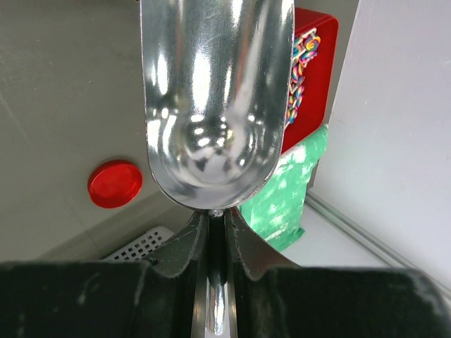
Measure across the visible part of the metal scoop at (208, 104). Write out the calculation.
True size ≈ 6.2 cm
Edge pixels: (146, 104), (286, 104)
Size in pixels = 286 − 146 = 140 px
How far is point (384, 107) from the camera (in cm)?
50.6
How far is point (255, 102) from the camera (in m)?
0.121
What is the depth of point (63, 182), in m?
0.300
